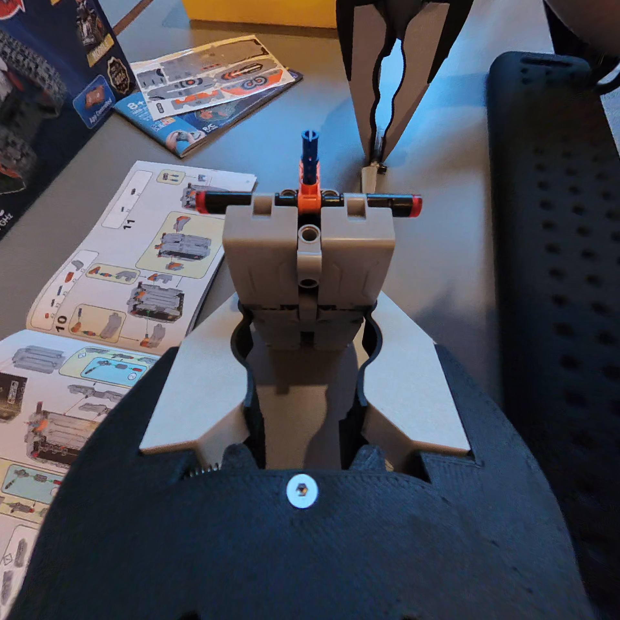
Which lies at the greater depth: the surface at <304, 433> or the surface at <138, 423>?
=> the surface at <304, 433>
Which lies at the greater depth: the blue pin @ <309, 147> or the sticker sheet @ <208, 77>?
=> the sticker sheet
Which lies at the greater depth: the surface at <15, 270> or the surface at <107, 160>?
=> the surface at <107, 160>
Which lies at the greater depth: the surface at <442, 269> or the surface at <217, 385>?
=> the surface at <442, 269>
